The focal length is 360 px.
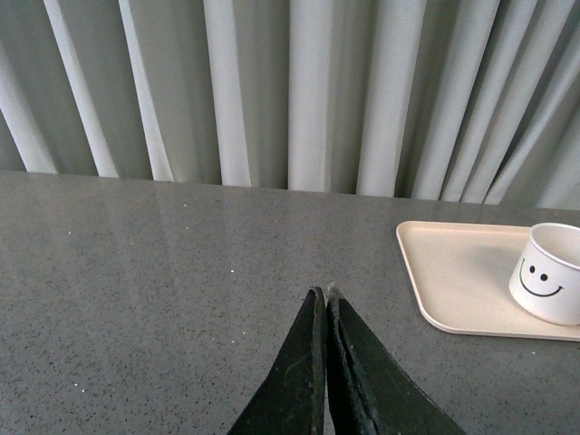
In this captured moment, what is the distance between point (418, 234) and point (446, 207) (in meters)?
0.121

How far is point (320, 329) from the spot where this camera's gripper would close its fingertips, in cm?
2.2

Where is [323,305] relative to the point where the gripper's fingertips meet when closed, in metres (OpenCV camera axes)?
(0.000, -0.001, -0.012)

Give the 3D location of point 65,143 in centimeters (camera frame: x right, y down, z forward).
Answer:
(-44.8, -15.9, 71.9)

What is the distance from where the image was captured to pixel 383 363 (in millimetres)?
70

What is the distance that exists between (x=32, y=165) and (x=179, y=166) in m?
0.313

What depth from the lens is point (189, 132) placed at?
665 mm

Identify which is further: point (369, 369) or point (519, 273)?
point (519, 273)

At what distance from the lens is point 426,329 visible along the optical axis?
1.313 feet

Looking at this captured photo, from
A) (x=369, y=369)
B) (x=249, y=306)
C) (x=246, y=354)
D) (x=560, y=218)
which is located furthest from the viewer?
(x=560, y=218)

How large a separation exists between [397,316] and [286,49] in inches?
17.33

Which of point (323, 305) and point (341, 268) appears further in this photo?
point (341, 268)

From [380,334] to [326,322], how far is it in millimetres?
336

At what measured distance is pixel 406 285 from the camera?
1.514 feet

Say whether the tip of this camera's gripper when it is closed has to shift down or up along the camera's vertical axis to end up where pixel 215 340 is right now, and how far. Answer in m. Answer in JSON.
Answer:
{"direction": "down", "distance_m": 0.102}

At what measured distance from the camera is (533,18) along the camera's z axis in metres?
0.487

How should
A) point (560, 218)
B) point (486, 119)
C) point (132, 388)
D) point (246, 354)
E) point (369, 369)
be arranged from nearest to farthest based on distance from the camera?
point (369, 369) → point (132, 388) → point (246, 354) → point (486, 119) → point (560, 218)

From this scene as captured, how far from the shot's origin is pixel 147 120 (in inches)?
24.36

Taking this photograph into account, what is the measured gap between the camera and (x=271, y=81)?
60.8 centimetres

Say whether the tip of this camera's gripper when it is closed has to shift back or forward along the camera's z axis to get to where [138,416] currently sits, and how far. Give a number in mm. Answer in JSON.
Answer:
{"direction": "forward", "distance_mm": 207}

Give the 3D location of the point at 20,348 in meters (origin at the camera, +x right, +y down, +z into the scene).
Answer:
(-0.275, 0.128, 0.366)

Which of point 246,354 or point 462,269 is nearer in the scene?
point 246,354

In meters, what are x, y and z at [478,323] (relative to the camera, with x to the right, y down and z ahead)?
(0.216, 0.115, 0.409)

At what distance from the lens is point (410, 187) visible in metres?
0.691

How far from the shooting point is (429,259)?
0.511 m

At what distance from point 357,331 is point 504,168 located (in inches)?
26.11

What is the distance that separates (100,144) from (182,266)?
0.345 m
